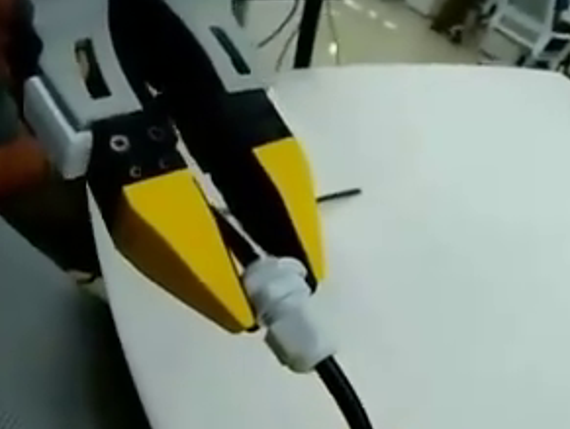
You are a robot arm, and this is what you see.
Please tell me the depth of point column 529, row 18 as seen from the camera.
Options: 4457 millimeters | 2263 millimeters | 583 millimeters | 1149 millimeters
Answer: 2263 millimeters
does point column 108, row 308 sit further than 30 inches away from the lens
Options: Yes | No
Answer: No
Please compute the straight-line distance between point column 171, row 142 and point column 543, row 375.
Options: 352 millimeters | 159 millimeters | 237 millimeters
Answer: 352 millimeters
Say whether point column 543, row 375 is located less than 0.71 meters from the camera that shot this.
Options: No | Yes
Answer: Yes
